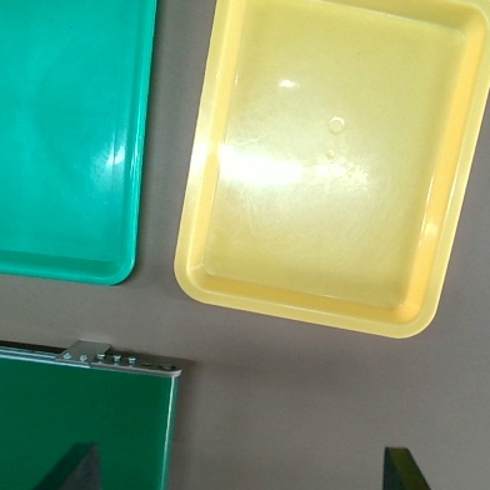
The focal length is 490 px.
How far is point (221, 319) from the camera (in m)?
0.509
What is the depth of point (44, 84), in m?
0.472
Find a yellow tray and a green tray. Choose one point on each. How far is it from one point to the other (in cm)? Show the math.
Yellow tray: pixel (345, 89), depth ≈ 47.6 cm
Green tray: pixel (13, 80), depth ≈ 47.1 cm
Offset in the image plane ≈ 32.7 cm
Depth offset = 47.6 - 47.1 = 0.5 cm
Straight-line distance = sqrt(offset in the image plane^2 + depth offset^2) = sqrt(32.7^2 + 0.5^2) = 32.7 cm
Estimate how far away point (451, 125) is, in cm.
47.4
